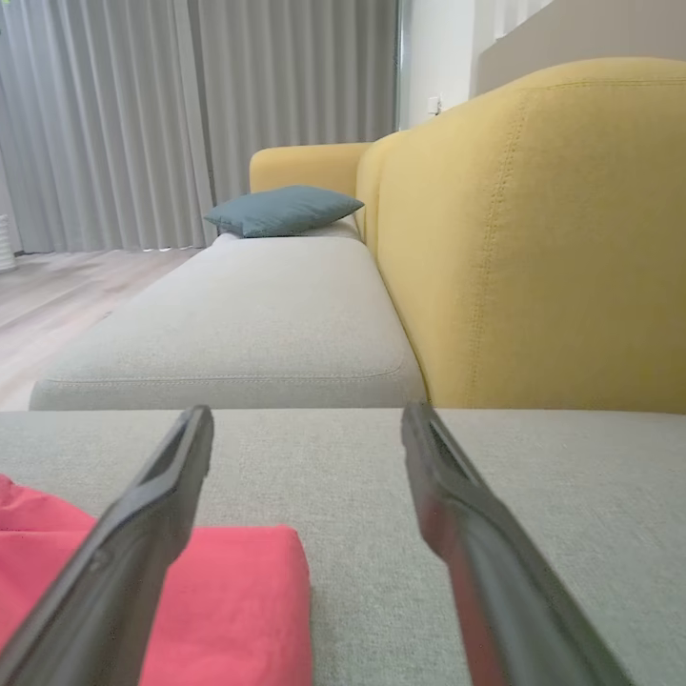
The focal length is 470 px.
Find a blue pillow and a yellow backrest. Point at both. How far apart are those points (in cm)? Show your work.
Blue pillow: at (289, 211), depth ≈ 165.7 cm
Yellow backrest: at (573, 217), depth ≈ 45.0 cm
Offset in the image plane ≈ 53.7 cm
Depth offset = 165.7 − 45.0 = 120.7 cm
Total distance = √(offset in the image plane² + depth offset²) = √(53.7² + 120.7²) = 132.1 cm
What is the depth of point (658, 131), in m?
0.419
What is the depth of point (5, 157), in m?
3.585
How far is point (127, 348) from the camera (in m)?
0.675
